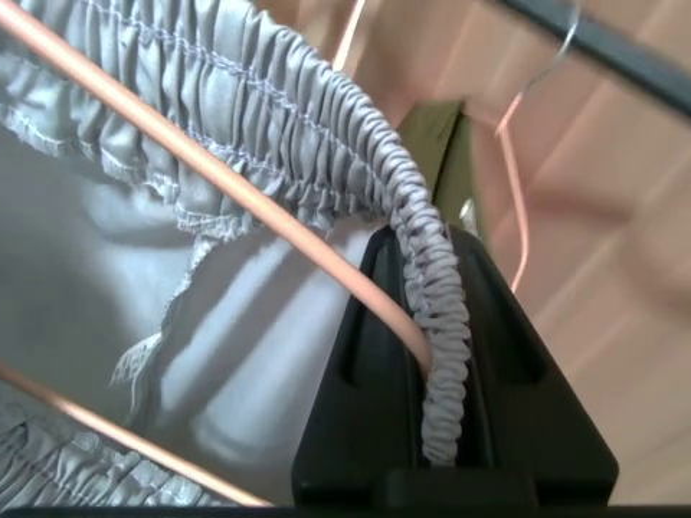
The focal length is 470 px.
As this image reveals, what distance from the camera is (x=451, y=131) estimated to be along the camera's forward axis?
1.298 feet

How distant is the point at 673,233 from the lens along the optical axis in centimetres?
48.3

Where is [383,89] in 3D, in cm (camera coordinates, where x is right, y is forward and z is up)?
(4.6, 55.7, 20.0)

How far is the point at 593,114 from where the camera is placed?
453mm

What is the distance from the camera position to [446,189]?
0.384 m

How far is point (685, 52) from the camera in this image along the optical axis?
39.4cm

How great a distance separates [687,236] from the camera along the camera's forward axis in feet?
1.566

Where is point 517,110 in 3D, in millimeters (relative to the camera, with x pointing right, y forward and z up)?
(183, 486, 158)

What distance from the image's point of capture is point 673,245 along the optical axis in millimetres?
489

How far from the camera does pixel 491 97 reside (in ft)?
1.607

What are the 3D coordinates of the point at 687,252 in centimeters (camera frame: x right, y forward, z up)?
(37.7, 48.5, 0.7)

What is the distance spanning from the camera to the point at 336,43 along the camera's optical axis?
1.798 ft
